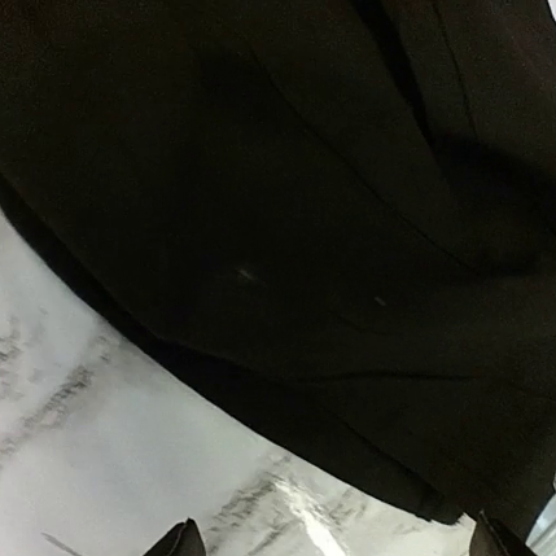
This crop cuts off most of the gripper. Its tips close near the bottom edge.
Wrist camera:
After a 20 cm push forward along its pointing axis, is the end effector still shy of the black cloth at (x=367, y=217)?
nope
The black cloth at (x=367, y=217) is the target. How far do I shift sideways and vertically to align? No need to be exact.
1 cm to the right, 6 cm up
